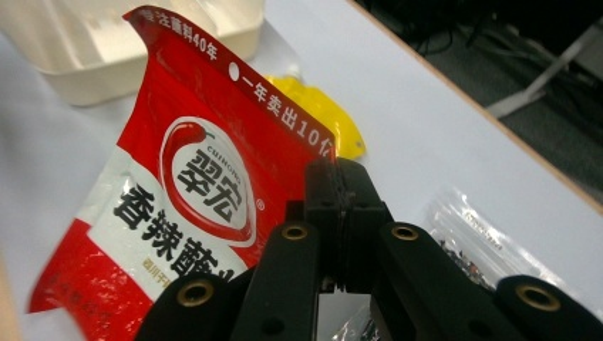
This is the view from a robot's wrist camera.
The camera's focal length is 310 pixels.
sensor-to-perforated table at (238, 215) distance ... Not found
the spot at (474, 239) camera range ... 28.7 centimetres
